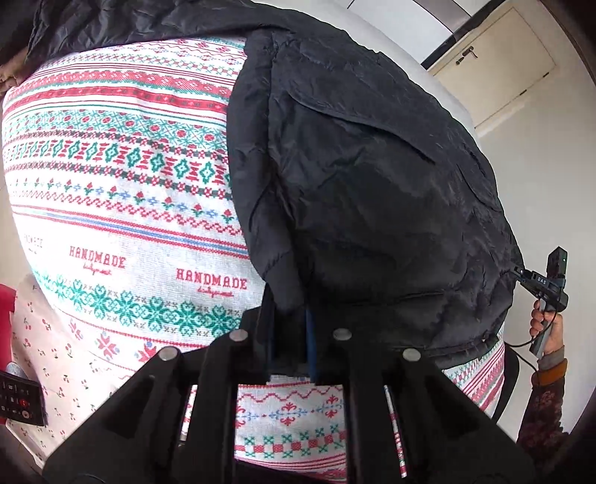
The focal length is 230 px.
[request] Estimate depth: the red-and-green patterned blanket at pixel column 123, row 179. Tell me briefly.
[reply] Roughly 115 millimetres from the viewpoint.
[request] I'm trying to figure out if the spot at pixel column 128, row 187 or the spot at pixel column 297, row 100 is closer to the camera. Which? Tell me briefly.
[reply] The spot at pixel column 128, row 187 is closer to the camera.
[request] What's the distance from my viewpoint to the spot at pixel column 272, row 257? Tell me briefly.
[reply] About 118 millimetres.
